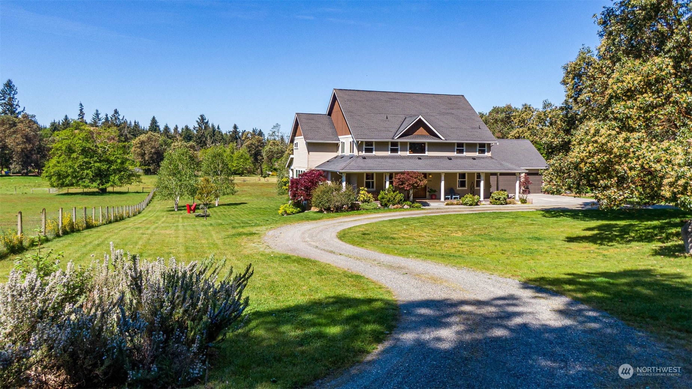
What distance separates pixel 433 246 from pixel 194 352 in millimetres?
14119

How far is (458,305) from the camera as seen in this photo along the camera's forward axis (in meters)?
9.32

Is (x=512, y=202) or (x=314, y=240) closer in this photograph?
(x=314, y=240)

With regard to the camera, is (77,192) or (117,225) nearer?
(117,225)

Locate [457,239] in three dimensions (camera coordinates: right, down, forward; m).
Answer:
(5.36, 2.17, 20.00)

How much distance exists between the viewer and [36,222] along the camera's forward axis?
25.9 metres

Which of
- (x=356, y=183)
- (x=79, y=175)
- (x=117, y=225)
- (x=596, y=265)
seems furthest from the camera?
(x=79, y=175)

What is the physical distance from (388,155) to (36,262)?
31653mm

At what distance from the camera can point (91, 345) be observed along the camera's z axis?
17.5ft

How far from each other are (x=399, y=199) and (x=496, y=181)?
1319 cm

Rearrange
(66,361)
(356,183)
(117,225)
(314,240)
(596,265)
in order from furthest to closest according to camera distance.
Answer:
(356,183), (117,225), (314,240), (596,265), (66,361)

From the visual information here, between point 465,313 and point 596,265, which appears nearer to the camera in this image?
point 465,313

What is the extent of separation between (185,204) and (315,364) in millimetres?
42712

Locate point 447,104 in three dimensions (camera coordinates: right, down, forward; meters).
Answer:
(10.59, -9.43, 43.62)

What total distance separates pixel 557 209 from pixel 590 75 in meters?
10.4

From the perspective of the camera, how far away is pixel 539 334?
7.58 metres

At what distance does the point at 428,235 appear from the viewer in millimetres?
21438

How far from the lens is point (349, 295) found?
401 inches

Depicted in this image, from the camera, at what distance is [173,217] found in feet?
106

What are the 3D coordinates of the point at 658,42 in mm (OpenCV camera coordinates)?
(16399, -7954, 21875)

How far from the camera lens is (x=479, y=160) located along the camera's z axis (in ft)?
126

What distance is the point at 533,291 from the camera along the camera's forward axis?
10.4 m

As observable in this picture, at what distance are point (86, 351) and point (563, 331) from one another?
7.74 m
